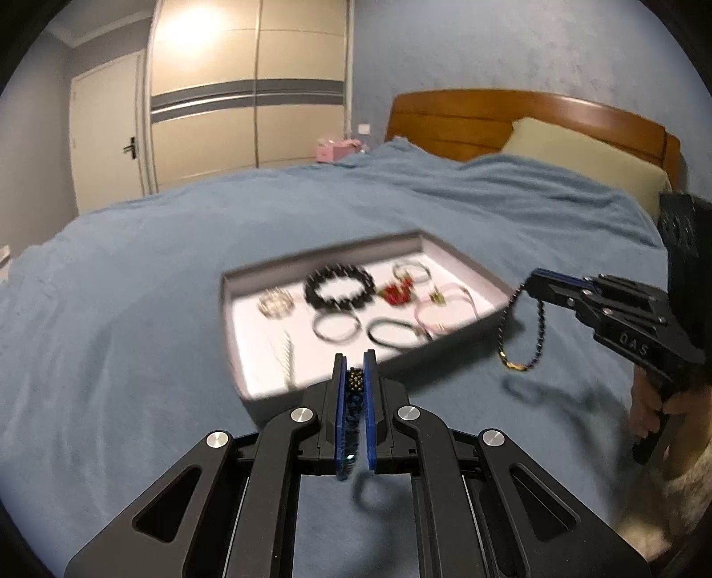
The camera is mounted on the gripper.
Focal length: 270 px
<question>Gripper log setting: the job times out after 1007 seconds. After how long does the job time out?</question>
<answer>1007 seconds</answer>
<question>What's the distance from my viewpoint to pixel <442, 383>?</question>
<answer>8.8 inches</answer>
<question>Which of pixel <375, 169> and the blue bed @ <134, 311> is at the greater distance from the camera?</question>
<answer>pixel <375, 169></answer>
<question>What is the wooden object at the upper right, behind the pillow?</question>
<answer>A bed headboard</answer>
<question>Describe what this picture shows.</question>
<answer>In a bedroom, a shallow box of bracelets and other accessories sits on a blue-covered bed, with one black gripper in the foreground and another held by a hand at the right.</answer>
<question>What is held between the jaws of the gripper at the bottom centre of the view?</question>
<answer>Something dark and beaded</answer>
